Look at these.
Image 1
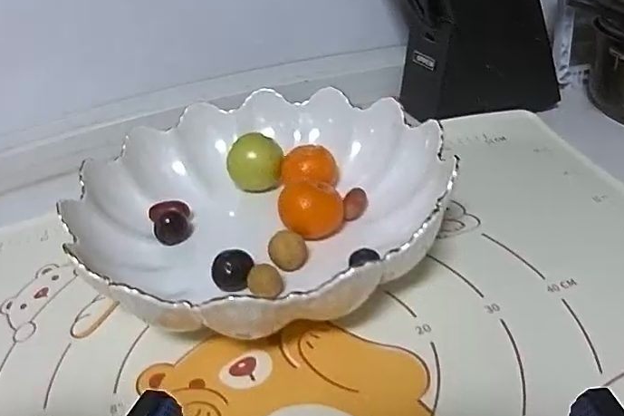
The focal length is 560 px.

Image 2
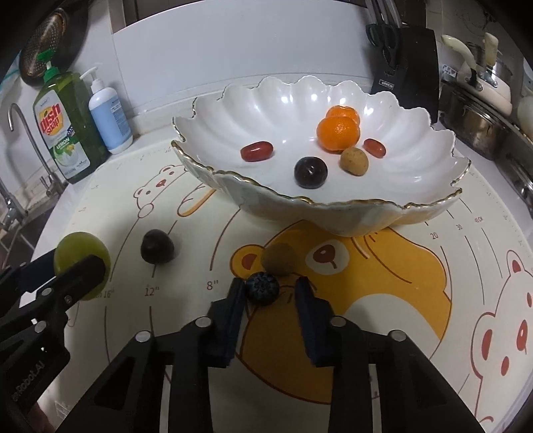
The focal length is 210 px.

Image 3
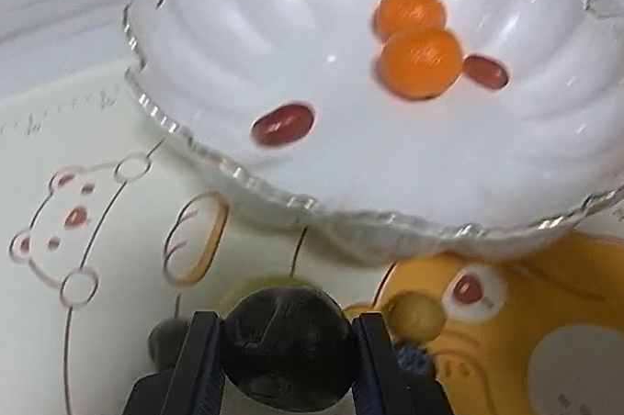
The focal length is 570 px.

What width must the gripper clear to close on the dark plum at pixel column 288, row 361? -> 0.027 meters
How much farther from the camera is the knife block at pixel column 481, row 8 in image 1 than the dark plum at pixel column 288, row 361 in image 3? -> 0.404 meters
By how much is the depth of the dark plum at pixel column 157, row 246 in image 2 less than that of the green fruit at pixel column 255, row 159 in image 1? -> 0.316 meters
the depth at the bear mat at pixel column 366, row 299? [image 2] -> 0.120 meters
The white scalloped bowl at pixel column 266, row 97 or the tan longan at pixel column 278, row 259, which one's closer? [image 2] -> the tan longan
